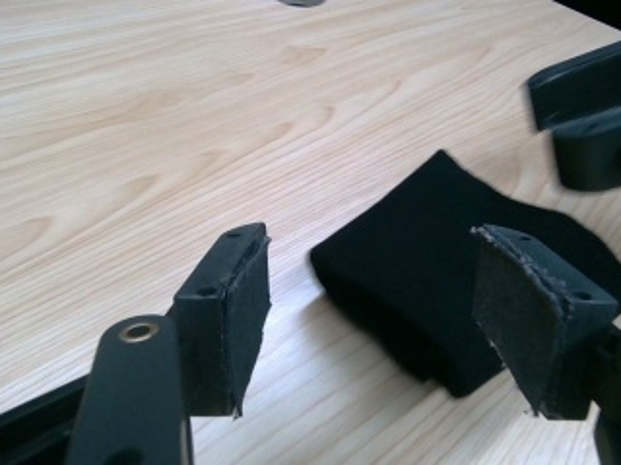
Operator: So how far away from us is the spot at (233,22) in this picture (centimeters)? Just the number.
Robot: 33.2
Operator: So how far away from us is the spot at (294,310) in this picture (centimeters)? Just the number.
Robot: 17.2
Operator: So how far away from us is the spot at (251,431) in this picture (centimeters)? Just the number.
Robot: 14.2
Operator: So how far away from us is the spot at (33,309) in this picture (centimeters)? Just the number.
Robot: 16.5
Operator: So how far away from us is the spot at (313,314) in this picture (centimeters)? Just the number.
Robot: 17.2
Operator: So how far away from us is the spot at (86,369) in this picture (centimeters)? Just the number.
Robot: 15.2
